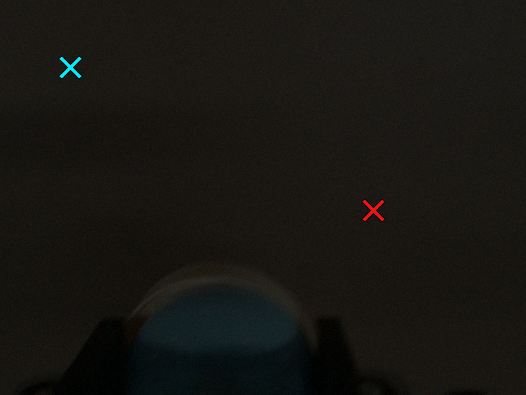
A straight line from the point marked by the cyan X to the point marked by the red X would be 17.8 cm long.
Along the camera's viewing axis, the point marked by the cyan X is 25.5 cm out.
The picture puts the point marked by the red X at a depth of 27.4 cm.
